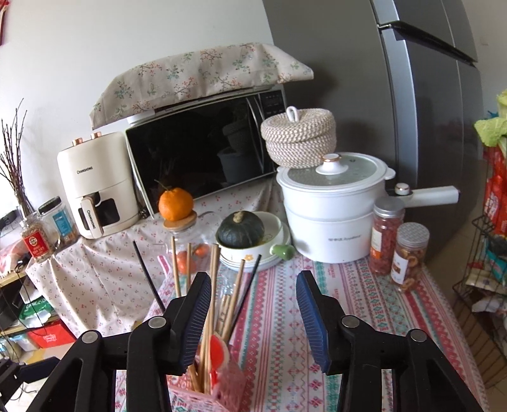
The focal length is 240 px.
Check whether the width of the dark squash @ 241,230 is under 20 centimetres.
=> Yes.
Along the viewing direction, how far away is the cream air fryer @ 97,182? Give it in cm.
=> 55.5
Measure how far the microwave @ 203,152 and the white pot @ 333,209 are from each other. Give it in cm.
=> 38.0
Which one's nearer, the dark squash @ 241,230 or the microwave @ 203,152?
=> dark squash
